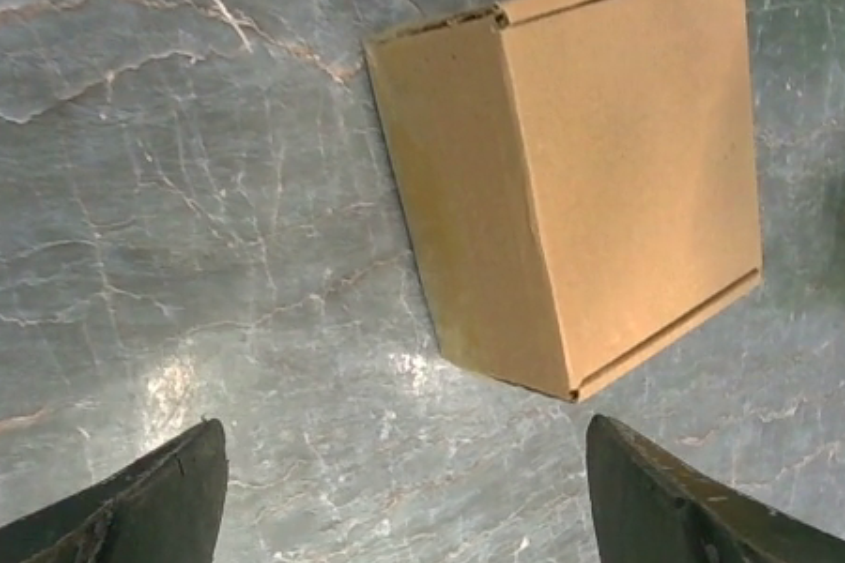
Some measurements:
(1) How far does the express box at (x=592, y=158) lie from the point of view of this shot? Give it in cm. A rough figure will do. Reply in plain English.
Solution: Depth: 20 cm.
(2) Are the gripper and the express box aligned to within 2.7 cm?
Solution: no
